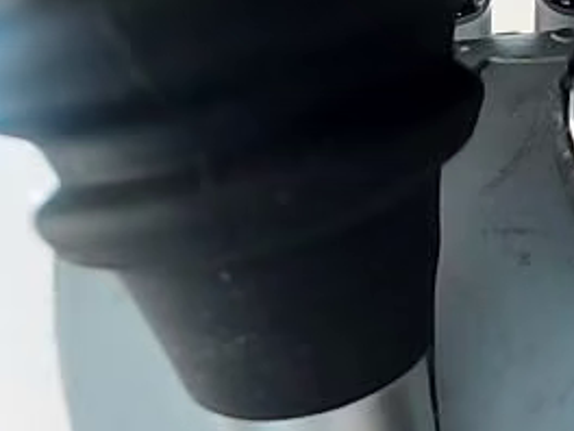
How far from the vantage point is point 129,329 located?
95 mm

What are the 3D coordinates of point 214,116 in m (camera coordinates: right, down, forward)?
(-0.005, -0.007, 0.049)

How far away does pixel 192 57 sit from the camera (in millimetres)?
47

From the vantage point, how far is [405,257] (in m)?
0.06

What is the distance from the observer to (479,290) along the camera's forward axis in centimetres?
7.7

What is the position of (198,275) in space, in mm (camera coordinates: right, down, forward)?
(-7, 5, 55)

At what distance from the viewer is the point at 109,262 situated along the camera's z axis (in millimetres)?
56

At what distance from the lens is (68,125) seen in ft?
0.17

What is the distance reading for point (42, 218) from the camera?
0.193ft

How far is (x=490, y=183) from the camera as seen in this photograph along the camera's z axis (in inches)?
3.26

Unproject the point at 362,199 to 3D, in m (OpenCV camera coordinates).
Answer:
(0.006, -0.001, 0.051)

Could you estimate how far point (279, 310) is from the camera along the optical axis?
5.5 centimetres

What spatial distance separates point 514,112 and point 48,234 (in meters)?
0.06

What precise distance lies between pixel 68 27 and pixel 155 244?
0.051ft

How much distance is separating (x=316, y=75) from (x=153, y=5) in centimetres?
1.1
